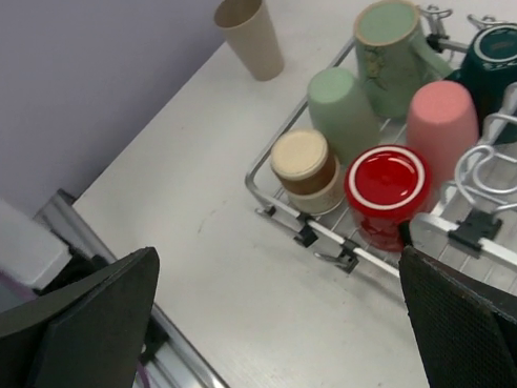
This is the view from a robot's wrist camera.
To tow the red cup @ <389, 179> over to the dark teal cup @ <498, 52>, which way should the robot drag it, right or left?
right

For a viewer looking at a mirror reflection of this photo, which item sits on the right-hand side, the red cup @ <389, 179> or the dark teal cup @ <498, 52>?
the red cup

